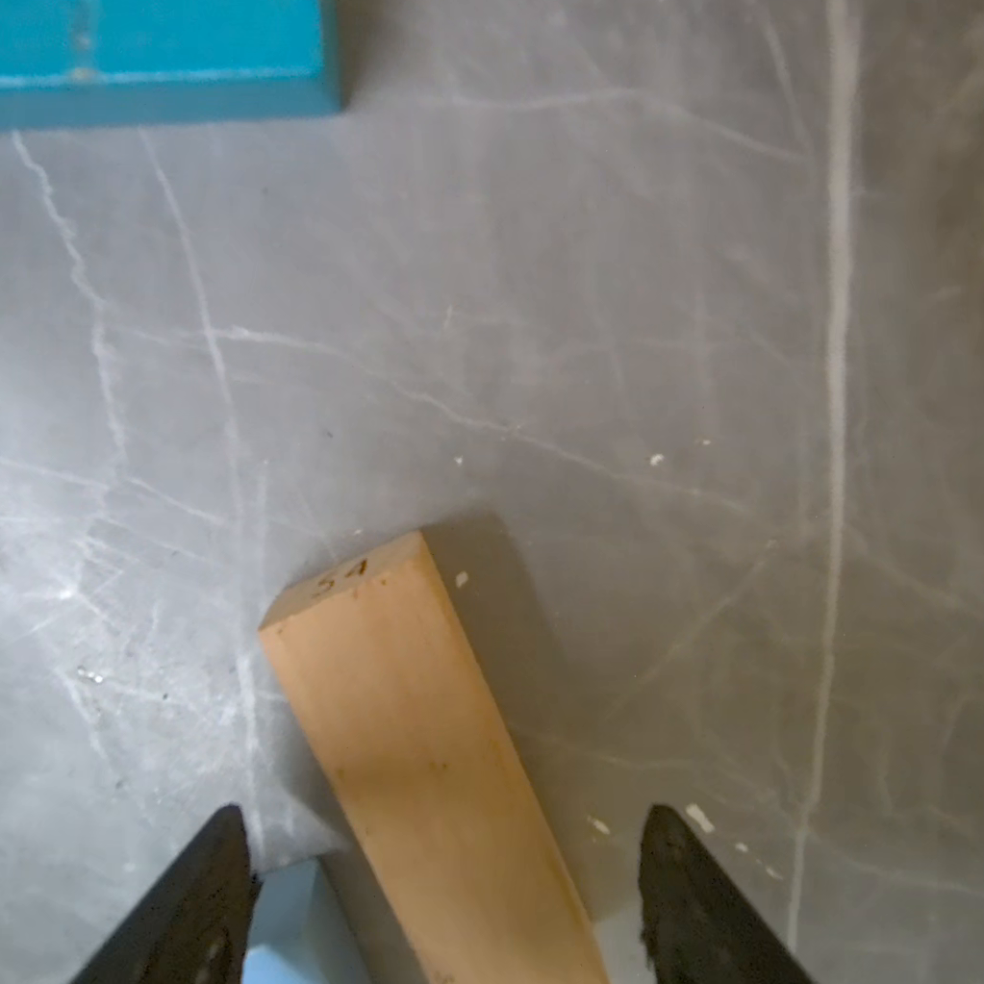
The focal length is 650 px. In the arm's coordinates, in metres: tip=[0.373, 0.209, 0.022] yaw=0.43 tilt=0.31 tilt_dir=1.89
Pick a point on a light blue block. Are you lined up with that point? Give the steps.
Light blue block: pixel (38, 7)
Spot straight below the gripper: (422, 837)
Offset right in the picture ≈ -0.046 m
Offset up in the picture ≈ 0.102 m
Picture right, in the arm's axes = (cos(yaw), sin(yaw)) = (cos(0.43), sin(0.43)) = (0.909, 0.417)
Picture up, in the arm's axes = (-sin(yaw), cos(yaw)) = (-0.417, 0.909)
Move = offset right * picture right + offset up * picture up = -0.046 * (0.909, 0.417) + 0.102 * (-0.417, 0.909) = (-0.084, 0.074) m
Target = tip + move = (0.373, 0.209) + (-0.084, 0.074) = (0.289, 0.283) m
Distance to move = sqrt((-0.084)^2 + 0.074^2) = 0.112 m
Lined up (within 0.02 m)? 0.112 >= 0.02, so no
